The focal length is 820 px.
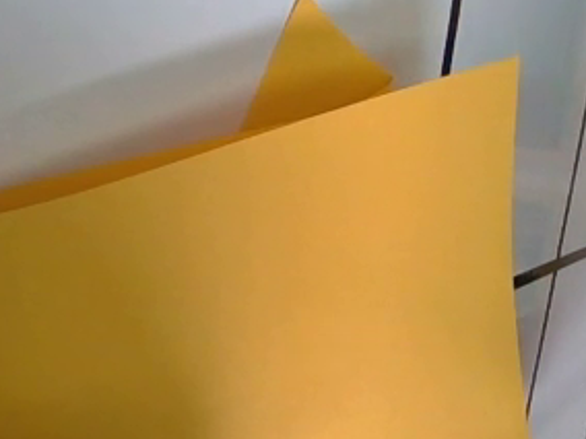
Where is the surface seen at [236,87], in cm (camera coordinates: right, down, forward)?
(-0.7, -1.6, 10.0)

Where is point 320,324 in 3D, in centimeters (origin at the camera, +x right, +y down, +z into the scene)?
(0.4, 1.4, 10.9)

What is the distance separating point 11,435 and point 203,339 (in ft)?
0.081

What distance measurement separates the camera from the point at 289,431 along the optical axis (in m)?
0.108

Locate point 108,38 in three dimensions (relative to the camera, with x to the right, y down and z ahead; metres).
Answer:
(-0.018, -0.018, 0.081)

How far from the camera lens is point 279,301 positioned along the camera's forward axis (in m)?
0.101

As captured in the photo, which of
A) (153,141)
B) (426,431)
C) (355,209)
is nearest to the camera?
(153,141)

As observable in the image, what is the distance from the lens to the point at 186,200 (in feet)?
0.283

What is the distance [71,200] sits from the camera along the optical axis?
75 millimetres

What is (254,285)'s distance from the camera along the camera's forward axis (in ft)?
0.319

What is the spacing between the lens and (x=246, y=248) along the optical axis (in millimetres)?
95

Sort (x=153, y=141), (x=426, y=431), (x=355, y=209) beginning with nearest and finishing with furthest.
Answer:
(x=153, y=141)
(x=355, y=209)
(x=426, y=431)

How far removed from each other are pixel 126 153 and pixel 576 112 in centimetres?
17.0

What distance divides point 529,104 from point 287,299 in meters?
0.111

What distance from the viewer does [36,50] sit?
0.242ft

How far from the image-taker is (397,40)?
13.3cm

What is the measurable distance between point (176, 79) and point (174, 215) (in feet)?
0.052

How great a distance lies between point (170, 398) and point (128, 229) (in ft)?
0.070

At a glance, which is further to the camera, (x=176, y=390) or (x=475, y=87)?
(x=475, y=87)

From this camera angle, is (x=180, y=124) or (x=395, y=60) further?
(x=395, y=60)

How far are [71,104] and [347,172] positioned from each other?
0.133ft

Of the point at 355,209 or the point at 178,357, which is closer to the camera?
the point at 178,357

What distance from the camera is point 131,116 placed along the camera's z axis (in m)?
0.085
